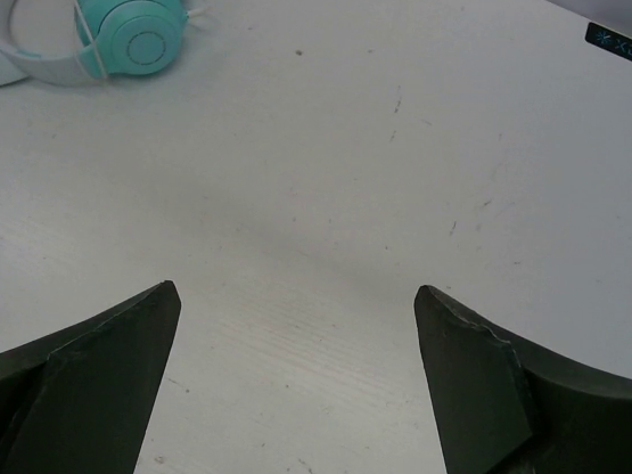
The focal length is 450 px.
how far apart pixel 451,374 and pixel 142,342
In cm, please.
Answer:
8.2 centimeters
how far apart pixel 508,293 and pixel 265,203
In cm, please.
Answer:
22.2 centimeters
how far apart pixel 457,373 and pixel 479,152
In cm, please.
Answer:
36.1 centimeters
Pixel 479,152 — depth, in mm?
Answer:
430 millimeters
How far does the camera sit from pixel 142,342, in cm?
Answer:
11.9 centimeters
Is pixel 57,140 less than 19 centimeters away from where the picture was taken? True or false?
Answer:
false
